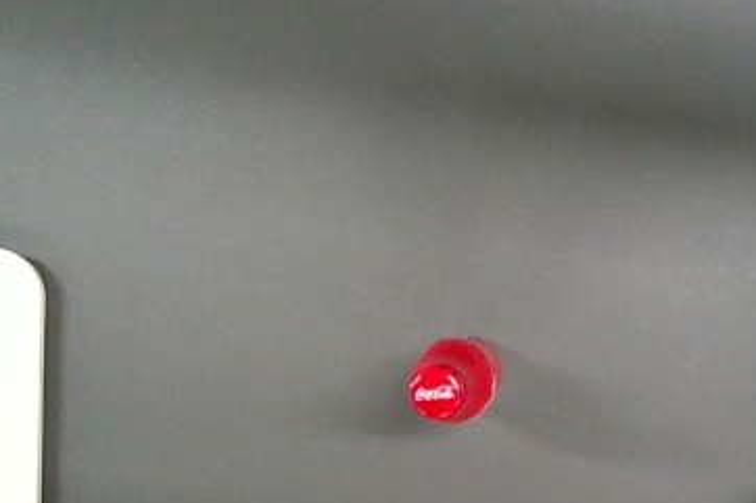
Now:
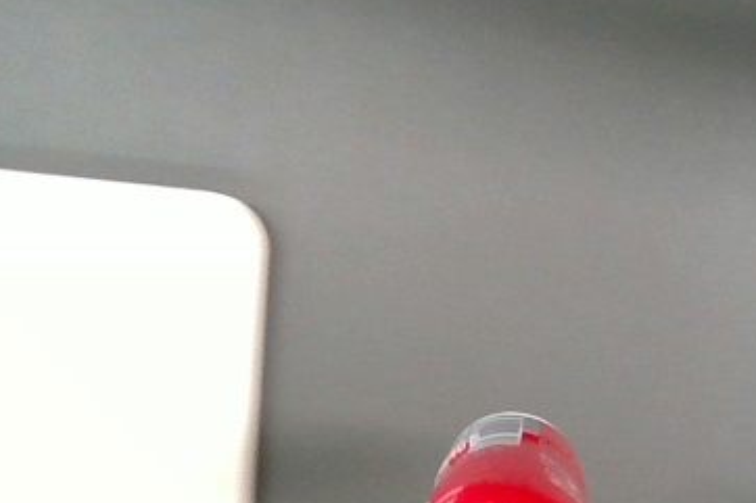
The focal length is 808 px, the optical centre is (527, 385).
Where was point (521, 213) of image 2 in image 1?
[274, 258]
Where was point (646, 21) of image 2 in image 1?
[372, 89]
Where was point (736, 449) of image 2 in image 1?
[479, 458]
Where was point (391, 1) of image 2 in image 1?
[152, 80]
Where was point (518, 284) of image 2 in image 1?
[276, 320]
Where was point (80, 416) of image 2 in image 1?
out of view
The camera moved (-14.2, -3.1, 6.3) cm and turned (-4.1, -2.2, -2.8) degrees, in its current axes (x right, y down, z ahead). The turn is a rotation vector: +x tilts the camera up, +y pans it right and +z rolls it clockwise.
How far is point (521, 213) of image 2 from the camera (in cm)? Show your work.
In image 1: (274, 258)
Lens distortion: small
Without the rotation = (274, 258) rotated by (4.1, 2.2, 2.8) degrees = (312, 188)
Shift in x = 312 - 521 = -209 px
Pixels from centre = 312 - 527 = -215 px
Depth = (focal length * move right - pixels from centre * move ahead) / shift = (808 * (-14.2) - (-215) * 6.3) / (-209) = (-11473.6 - (-1354.5)) / (-209) = -10119.1 / (-209) = 48.4 cm
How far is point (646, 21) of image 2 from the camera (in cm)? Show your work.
In image 1: (372, 89)
Lens distortion: small
Without the rotation = (372, 89) rotated by (4.1, 2.2, 2.8) degrees = (416, 17)
Shift in x = 416 - 646 = -230 px
Pixels from centre = 416 - 527 = -111 px
Depth = (focal length * move right - pixels from centre * move ahead) / shift = (808 * (-14.2) - (-111) * 6.3) / (-230) = (-11473.6 - (-699.3)) / (-230) = -10774.3 / (-230) = 46.8 cm
